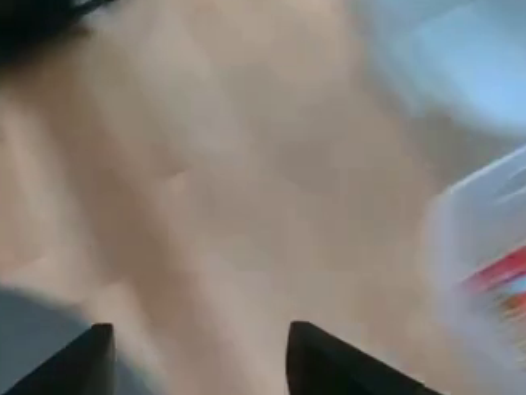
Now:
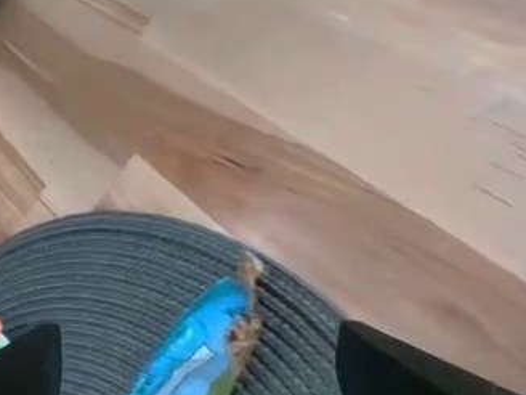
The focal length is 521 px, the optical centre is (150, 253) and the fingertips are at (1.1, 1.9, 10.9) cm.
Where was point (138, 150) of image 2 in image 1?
[123, 280]
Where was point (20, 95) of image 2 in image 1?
[47, 158]
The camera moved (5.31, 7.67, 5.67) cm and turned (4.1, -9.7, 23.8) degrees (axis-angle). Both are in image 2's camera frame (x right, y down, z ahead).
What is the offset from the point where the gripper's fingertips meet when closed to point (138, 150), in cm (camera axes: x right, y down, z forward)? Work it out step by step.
Match in image 1: (123, 280)
Lens distortion: small
Corrected for the turn = (123, 280) rotated by (-4.1, 9.7, -23.8) degrees = (230, 307)
Shift in y = 307 - 150 = 157 px
Pixels from centre = 307 - 253 = 54 px
Depth = (focal length × move down - pixels from centre × move ahead) / shift = (521 × 7.67 - 54 × 5.67) / 157 = (3996.07 - 306.18) / 157 = 3689.89 / 157 = 23.5 cm
Right of the camera = (x - centre x) × depth / focal length = (138 - 150) × 23.5 / 521 = -0.5 cm
Down from the camera = (y - centre y) × depth / focal length = (150 - 253) × 23.5 / 521 = -4.6 cm
Offset = (right, down, depth) - fingertips = (-0.5, -4.6, 23.5) - (1.1, 1.9, 10.9) = (-1.6, -6.5, 12.6) cm
Between the fingers? no
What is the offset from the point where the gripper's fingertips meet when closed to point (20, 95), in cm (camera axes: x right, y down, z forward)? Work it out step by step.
Match in image 1: (47, 158)
Lens distortion: small
Corrected for the turn = (47, 158) rotated by (-4.1, 9.7, -23.8) degrees = (114, 227)
Shift in y = 227 - 95 = 132 px
Pixels from centre = 227 - 253 = -26 px
Depth = (focal length × move down - pixels from centre × move ahead) / shift = (521 × 7.67 - (-26) × 5.67) / 132 = (3996.07 - (-147.42)) / 132 = 4143.49 / 132 = 31.4 cm
Right of the camera = (x - centre x) × depth / focal length = (20 - 150) × 31.4 / 521 = -7.8 cm
Down from the camera = (y - centre y) × depth / focal length = (95 - 253) × 31.4 / 521 = -9.5 cm
Offset = (right, down, depth) - fingertips = (-7.8, -9.5, 31.4) - (1.1, 1.9, 10.9) = (-8.9, -11.4, 20.5) cm
Between the fingers? no
